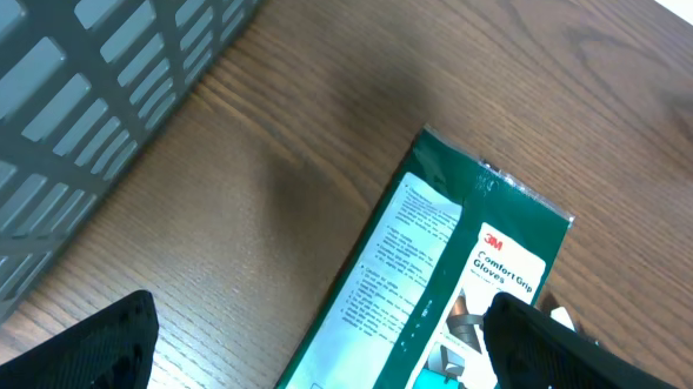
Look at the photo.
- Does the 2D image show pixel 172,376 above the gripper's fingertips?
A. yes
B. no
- B. no
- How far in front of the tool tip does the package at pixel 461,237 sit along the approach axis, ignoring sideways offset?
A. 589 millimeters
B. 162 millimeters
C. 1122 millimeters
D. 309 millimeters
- B. 162 millimeters
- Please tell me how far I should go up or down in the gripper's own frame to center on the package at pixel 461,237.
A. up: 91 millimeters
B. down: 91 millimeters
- B. down: 91 millimeters
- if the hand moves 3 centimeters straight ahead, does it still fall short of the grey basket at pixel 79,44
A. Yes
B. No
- A. Yes
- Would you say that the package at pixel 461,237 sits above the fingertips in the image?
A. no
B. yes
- B. yes
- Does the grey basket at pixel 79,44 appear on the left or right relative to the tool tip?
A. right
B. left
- B. left
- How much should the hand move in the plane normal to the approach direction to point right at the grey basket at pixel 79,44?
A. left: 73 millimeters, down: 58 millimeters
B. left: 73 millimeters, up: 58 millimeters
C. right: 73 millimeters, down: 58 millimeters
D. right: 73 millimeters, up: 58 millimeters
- B. left: 73 millimeters, up: 58 millimeters
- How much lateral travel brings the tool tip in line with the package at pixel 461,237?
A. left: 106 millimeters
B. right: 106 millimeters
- B. right: 106 millimeters
